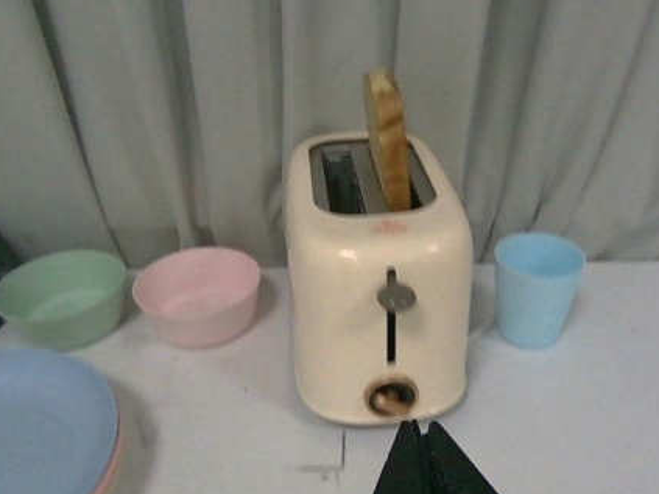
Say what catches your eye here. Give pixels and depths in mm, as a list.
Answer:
- toaster [379,279]: 407 mm

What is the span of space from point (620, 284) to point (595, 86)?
0.23 metres

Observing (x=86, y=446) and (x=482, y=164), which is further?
(x=482, y=164)

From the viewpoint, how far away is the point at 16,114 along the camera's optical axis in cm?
57.1

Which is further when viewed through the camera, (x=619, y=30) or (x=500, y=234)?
(x=500, y=234)

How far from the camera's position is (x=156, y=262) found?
0.61 m

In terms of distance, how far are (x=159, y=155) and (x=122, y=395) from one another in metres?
0.22

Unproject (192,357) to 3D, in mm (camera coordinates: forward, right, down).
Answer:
(563, -125, 101)

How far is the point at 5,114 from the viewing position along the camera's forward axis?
1.873 ft

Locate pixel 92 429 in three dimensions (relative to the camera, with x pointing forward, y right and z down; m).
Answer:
(0.456, -0.176, 0.136)

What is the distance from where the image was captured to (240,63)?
538 mm

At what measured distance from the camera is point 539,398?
0.51 metres

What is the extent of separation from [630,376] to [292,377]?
296mm

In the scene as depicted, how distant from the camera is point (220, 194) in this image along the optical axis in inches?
24.04

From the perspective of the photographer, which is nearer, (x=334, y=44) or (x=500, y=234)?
(x=334, y=44)

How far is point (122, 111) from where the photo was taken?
1.897 feet

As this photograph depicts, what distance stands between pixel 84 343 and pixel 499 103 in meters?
0.44

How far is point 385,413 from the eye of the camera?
0.45 m
